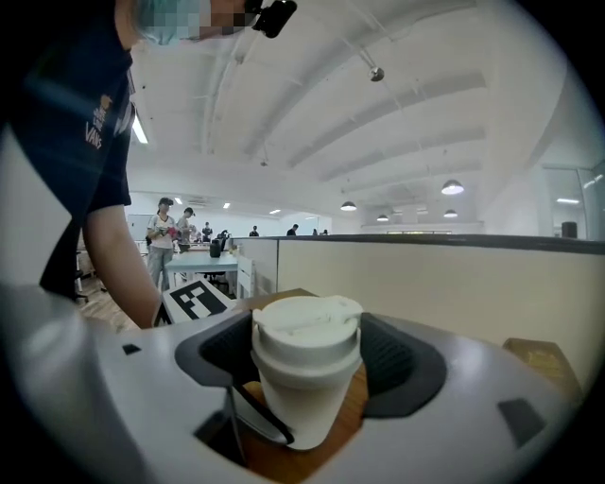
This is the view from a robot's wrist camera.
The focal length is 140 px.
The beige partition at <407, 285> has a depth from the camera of 0.35 metres.
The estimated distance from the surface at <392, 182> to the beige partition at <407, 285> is 5.13 metres.
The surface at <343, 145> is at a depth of 3.36 metres.
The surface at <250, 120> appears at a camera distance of 2.52 metres.
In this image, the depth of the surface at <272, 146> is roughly 3.55 metres.
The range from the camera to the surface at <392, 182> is 4.16 metres.
